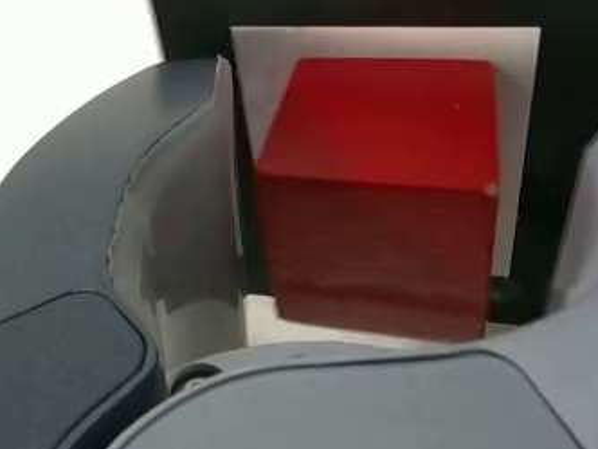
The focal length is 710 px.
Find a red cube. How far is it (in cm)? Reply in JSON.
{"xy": [379, 166], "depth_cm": 11.9}
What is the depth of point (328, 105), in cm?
13.6
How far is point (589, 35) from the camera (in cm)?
13.1
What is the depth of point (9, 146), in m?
0.195
